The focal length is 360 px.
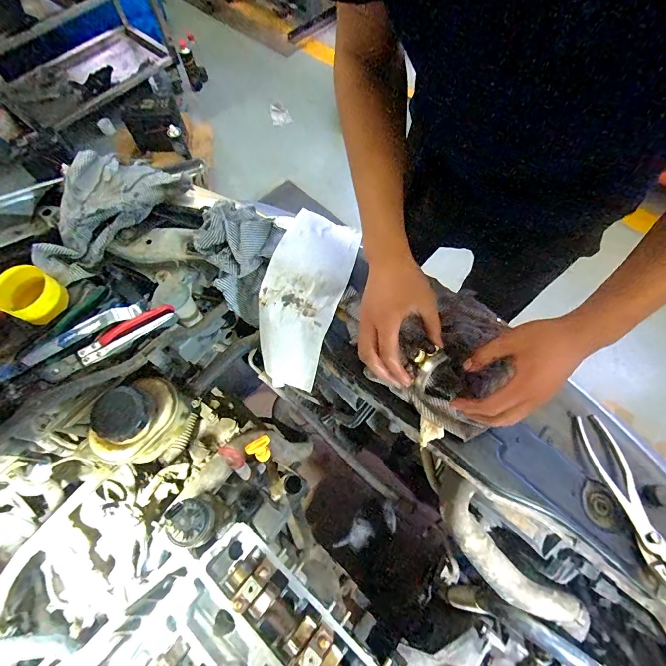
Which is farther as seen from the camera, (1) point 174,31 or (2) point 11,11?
(1) point 174,31

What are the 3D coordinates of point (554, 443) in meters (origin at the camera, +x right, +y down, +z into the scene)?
(0.302, 0.151, 0.495)

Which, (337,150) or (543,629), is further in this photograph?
(337,150)

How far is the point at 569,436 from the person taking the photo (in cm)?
50.3

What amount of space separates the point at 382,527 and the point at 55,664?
652mm

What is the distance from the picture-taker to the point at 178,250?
0.58m

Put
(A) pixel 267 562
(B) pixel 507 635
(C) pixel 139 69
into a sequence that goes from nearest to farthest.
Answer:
(A) pixel 267 562
(B) pixel 507 635
(C) pixel 139 69

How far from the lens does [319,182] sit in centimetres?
217.2

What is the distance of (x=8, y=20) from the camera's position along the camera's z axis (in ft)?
4.28

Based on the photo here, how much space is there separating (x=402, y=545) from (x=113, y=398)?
741 millimetres

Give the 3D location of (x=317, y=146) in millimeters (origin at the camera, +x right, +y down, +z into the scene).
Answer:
(-94, -1119, 2178)

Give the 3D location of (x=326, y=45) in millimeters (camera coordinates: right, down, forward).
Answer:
(-38, -1613, 2040)

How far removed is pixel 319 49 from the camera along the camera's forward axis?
2067 mm

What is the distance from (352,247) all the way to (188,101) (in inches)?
66.96

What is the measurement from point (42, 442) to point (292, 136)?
2.10 metres

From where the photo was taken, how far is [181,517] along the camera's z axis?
17.41 inches

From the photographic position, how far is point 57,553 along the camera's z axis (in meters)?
0.65

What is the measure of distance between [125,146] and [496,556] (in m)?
2.02

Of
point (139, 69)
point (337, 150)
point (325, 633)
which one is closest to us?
point (325, 633)

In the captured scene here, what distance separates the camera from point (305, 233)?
0.60 meters

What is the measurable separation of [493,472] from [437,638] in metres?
0.33

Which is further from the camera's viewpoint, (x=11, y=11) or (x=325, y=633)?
(x=11, y=11)

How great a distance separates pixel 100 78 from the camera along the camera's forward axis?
165.7 cm
